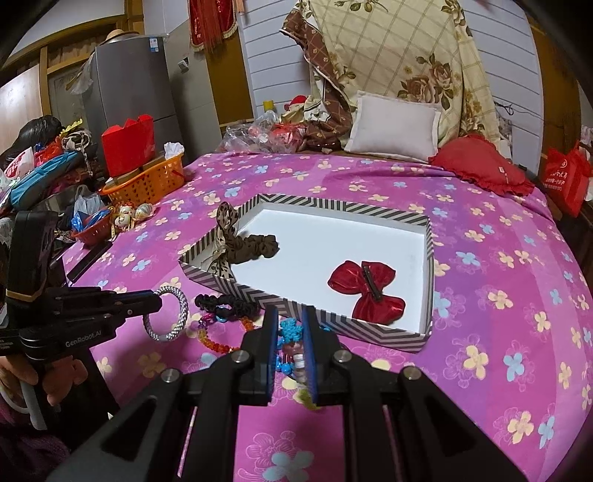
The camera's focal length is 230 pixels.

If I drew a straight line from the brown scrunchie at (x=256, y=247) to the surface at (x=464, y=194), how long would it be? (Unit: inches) 21.0
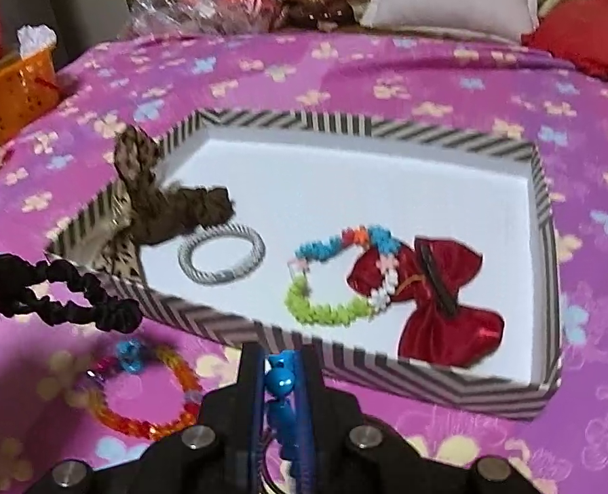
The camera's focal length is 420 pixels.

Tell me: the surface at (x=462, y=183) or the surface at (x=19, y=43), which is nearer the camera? surface at (x=462, y=183)
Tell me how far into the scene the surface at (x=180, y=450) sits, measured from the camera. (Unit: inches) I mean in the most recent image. 2.8
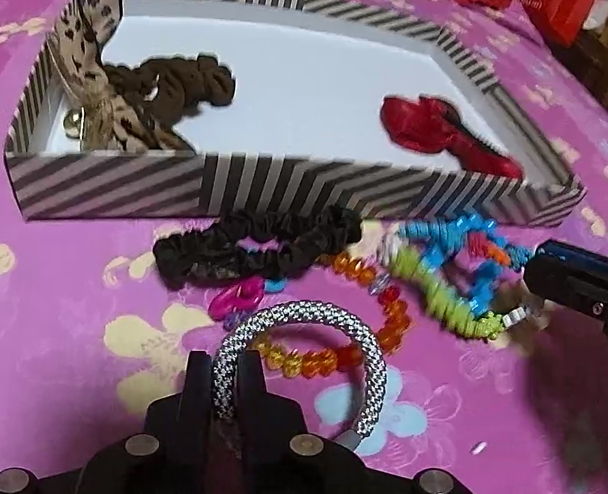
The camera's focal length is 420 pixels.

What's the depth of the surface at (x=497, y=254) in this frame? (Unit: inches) 7.9
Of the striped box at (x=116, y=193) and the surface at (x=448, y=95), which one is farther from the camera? surface at (x=448, y=95)
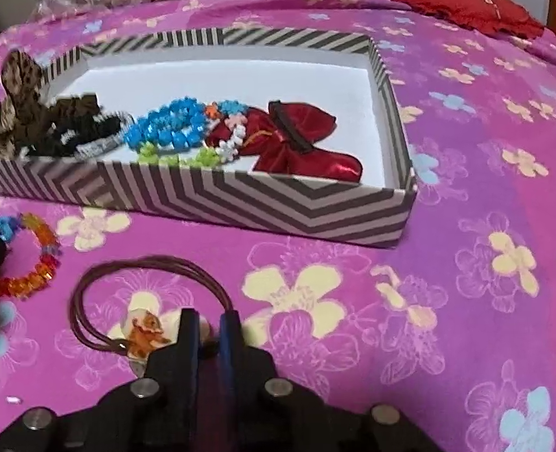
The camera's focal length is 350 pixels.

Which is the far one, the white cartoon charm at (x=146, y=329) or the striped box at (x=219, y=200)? striped box
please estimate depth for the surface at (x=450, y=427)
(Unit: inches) 4.1
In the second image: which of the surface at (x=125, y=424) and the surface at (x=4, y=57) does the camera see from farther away surface at (x=4, y=57)
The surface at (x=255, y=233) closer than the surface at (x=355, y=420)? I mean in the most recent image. No.
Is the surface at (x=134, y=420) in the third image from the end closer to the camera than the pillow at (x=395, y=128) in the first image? Yes.
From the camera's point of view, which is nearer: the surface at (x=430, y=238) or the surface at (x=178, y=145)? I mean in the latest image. surface at (x=430, y=238)
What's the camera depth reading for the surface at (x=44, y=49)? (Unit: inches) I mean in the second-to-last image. 6.7
